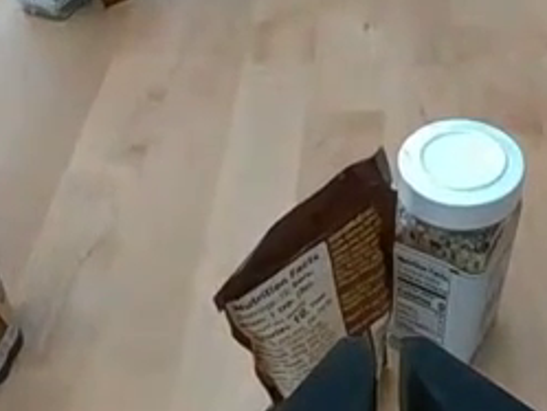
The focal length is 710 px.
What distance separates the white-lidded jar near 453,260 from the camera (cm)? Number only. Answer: 25.4
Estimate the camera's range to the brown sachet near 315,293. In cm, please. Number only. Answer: 23.8
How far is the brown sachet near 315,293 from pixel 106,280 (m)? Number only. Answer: 0.164
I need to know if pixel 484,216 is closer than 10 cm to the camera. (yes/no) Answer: no
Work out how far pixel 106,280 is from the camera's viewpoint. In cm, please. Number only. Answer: 36.8
